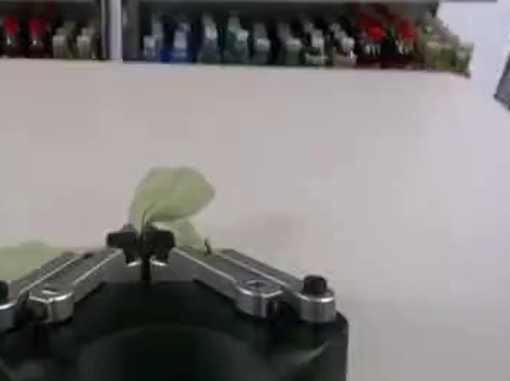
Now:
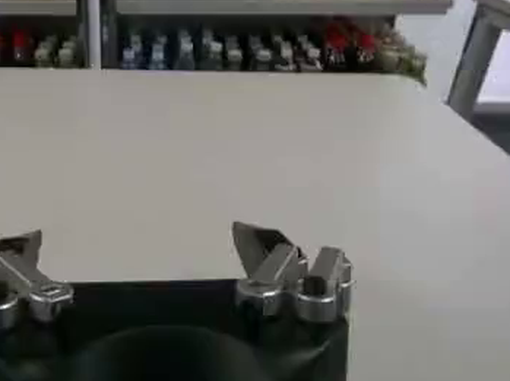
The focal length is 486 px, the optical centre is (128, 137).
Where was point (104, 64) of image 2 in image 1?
[124, 53]
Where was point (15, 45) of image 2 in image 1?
[31, 32]
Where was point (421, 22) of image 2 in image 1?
[468, 10]
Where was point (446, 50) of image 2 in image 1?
[495, 41]
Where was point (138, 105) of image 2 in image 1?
[150, 105]
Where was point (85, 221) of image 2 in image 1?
[79, 246]
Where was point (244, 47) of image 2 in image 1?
[273, 35]
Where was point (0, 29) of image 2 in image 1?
[17, 15]
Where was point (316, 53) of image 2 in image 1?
[350, 42]
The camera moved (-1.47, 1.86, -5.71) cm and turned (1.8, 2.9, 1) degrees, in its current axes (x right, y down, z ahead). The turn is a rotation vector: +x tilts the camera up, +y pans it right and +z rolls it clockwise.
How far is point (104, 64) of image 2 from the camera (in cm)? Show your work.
Same point in image 1: (124, 53)
Lens distortion: small
With the camera's turn undone = (124, 53) rotated by (-1.8, -2.9, -1) degrees = (98, 69)
Disparity in x = 98 - 104 = -6 px, too small to triangulate
Estimated depth ≈ 133.5 cm
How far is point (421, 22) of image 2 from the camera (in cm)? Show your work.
Same point in image 1: (468, 10)
Lens distortion: small
With the camera's turn undone = (468, 10) rotated by (-1.8, -2.9, -1) degrees = (428, 25)
Disparity in x = 428 - 421 = 7 px, too small to triangulate
Estimated depth ≈ 170.7 cm
